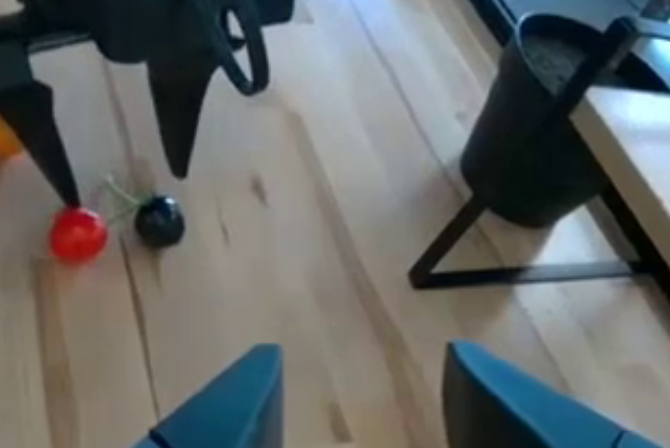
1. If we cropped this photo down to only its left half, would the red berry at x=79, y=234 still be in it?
yes
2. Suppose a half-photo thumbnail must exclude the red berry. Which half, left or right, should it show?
right
